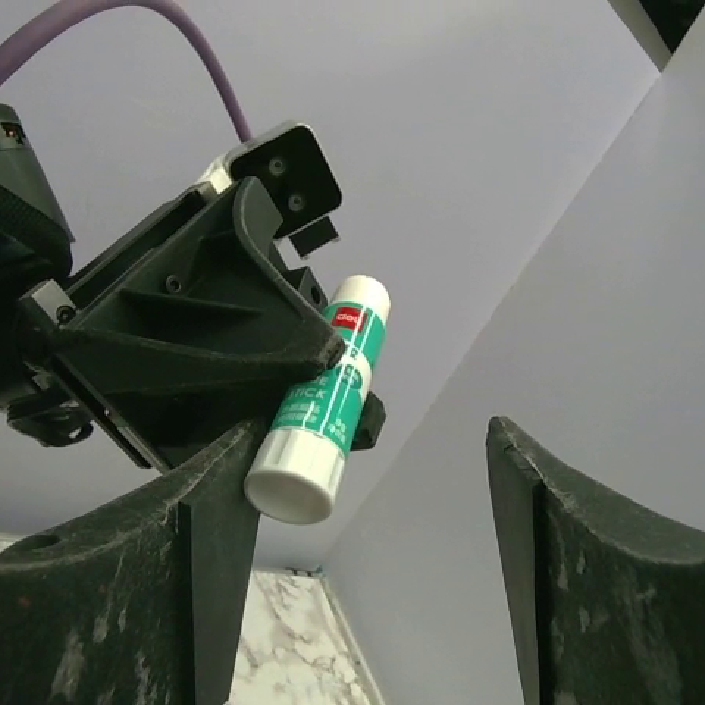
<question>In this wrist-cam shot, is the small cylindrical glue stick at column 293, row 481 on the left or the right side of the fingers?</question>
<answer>The side of the gripper that the small cylindrical glue stick is on is the left.</answer>
